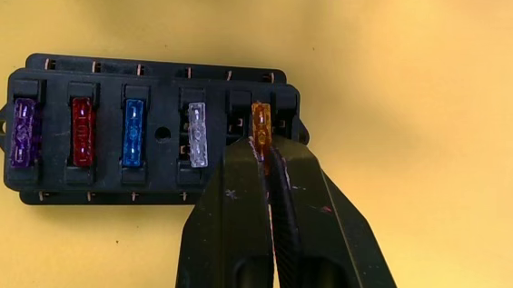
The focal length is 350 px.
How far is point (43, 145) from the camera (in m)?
0.102
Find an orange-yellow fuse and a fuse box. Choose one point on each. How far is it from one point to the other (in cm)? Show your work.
Orange-yellow fuse: pixel (261, 110), depth ≈ 10.4 cm
Fuse box: pixel (88, 130), depth ≈ 10.0 cm
Gap across the image ≈ 5.0 cm
Depth gap = 10.4 - 10.0 = 0.4 cm
Straight-line distance = sqrt(gap across the image^2 + depth gap^2) = sqrt(5.0^2 + 0.4^2) = 5.0 cm
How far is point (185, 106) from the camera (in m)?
0.108
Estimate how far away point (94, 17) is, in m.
0.130
